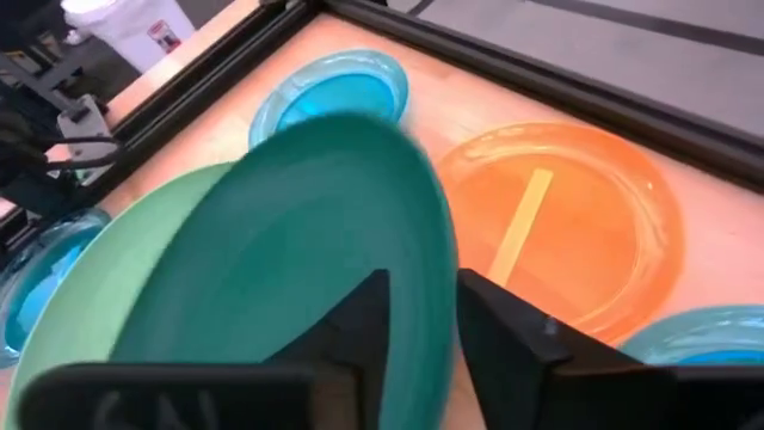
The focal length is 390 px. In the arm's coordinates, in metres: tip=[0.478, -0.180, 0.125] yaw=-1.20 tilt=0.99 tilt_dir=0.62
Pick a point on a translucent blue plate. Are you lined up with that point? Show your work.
Translucent blue plate: pixel (353, 81)
Where the gripper would land, going straight down: (485, 374)
Offset right in the image ≈ -0.087 m
Offset up in the image ≈ 0.272 m
Image right, in the arm's axes = (cos(yaw), sin(yaw)) = (cos(-1.20), sin(-1.20)) = (0.362, -0.932)
Image up, in the arm's axes = (-sin(yaw), cos(yaw)) = (0.932, 0.362)
Move = offset right × image right + offset up × image up = -0.087 × (0.362, -0.932) + 0.272 × (0.932, 0.362) = (0.222, 0.180) m
Goal = tip + move = (0.478, -0.180) + (0.222, 0.180) = (0.700, 0.000) m
Length of the move = √(0.222² + 0.180²) = 0.286 m
Lined up (within 0.02 m)? 0.286 ≥ 0.02, so no
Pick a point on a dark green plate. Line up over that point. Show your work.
Dark green plate: pixel (325, 210)
Where the gripper would land, going straight down: (485, 374)
Offset right in the image ≈ -0.053 m
Offset up in the image ≈ 0.058 m
Image right, in the arm's axes = (cos(yaw), sin(yaw)) = (cos(-1.20), sin(-1.20)) = (0.362, -0.932)
Image up, in the arm's axes = (-sin(yaw), cos(yaw)) = (0.932, 0.362)
Move = offset right × image right + offset up × image up = -0.053 × (0.362, -0.932) + 0.058 × (0.932, 0.362) = (0.035, 0.070) m
Goal = tip + move = (0.478, -0.180) + (0.035, 0.070) = (0.513, -0.110) m
Length of the move = √(0.035² + 0.070²) = 0.078 m
Lined up already (within 0.02 m)? 0.078 ≥ 0.02, so no
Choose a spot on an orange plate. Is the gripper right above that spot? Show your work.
Orange plate: pixel (564, 203)
Where the gripper would land, going straight down: (485, 374)
Offset right in the image ≈ 0.063 m
Offset up in the image ≈ 0.099 m
Image right, in the arm's axes = (cos(yaw), sin(yaw)) = (cos(-1.20), sin(-1.20)) = (0.362, -0.932)
Image up, in the arm's axes = (-sin(yaw), cos(yaw)) = (0.932, 0.362)
Move = offset right × image right + offset up × image up = 0.063 × (0.362, -0.932) + 0.099 × (0.932, 0.362) = (0.115, -0.023) m
Goal = tip + move = (0.478, -0.180) + (0.115, -0.023) = (0.593, -0.203) m
Length of the move = √(0.115² + (-0.023)²) = 0.117 m
Lined up (within 0.02 m)? 0.117 ≥ 0.02, so no
